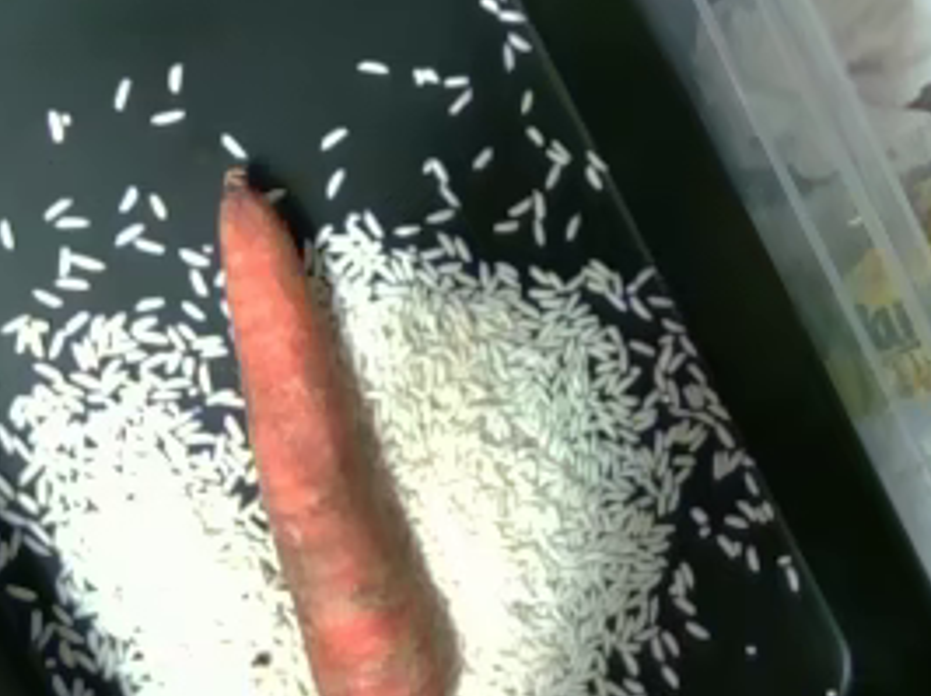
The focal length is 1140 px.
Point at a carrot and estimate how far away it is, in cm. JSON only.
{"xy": [369, 606], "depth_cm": 24.0}
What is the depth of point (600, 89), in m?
0.266
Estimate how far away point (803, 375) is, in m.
0.256
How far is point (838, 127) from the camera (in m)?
0.189
